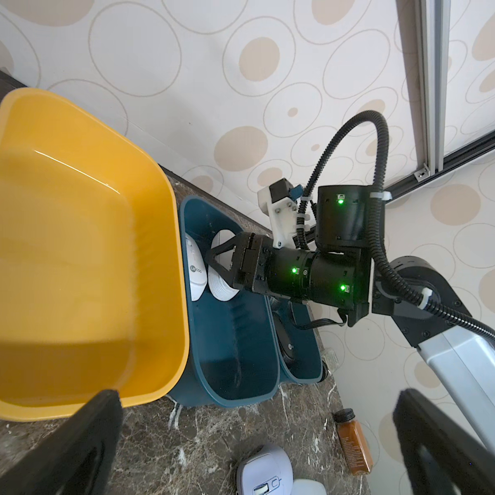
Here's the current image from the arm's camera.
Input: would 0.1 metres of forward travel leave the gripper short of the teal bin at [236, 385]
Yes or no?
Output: Yes
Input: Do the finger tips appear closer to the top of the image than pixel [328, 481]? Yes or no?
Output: Yes.
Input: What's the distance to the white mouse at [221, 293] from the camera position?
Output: Somewhere near 0.396 metres.
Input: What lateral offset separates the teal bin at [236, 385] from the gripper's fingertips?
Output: Best guess: 0.027 metres left.
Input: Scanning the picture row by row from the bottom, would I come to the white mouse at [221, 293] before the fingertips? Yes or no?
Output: No.
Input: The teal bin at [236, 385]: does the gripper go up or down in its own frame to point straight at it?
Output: To aim directly at the teal bin at [236, 385], the end effector must shift, in its own frame, down.
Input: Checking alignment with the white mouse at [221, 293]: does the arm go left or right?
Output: Left for the white mouse at [221, 293].
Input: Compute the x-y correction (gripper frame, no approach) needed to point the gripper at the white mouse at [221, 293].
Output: It's 0.049 metres left and 0.146 metres down in the gripper's frame.
